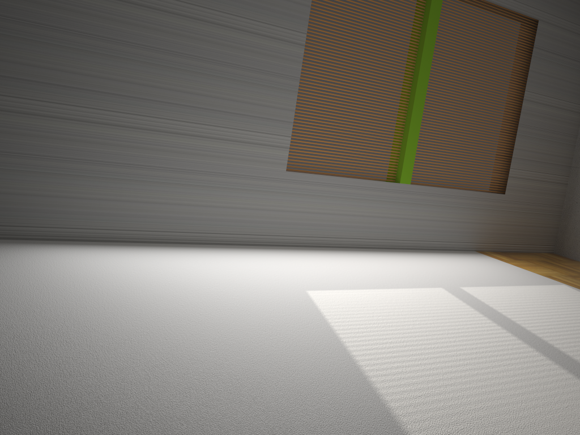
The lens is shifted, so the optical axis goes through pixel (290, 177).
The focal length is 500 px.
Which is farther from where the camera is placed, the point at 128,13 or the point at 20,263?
the point at 128,13

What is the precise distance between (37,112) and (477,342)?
123 inches

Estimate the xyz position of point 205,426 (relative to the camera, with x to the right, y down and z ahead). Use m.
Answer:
(-0.28, 0.84, 1.68)

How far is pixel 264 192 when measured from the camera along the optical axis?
424cm

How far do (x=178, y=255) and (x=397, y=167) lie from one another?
2.39m

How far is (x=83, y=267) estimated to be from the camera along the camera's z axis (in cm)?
307

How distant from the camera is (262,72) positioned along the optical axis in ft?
13.3

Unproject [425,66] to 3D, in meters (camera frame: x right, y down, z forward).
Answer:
(1.30, -1.07, 4.82)

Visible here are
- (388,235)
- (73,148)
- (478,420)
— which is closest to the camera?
(478,420)

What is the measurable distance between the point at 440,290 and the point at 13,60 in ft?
11.1

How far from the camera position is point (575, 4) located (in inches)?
224

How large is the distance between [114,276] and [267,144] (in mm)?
1694

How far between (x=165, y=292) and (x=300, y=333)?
832mm

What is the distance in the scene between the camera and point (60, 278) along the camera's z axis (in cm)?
284

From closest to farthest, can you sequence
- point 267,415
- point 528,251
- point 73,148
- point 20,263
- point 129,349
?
point 267,415 → point 129,349 → point 20,263 → point 73,148 → point 528,251

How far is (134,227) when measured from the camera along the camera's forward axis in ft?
12.4

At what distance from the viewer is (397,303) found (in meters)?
3.30

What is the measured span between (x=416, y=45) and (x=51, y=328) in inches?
158

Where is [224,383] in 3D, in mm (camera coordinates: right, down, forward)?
(-258, 813, 1978)

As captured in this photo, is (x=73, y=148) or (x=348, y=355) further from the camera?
(x=73, y=148)

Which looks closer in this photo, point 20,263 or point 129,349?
point 129,349

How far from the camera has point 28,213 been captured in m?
3.44

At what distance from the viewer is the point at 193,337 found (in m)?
2.34
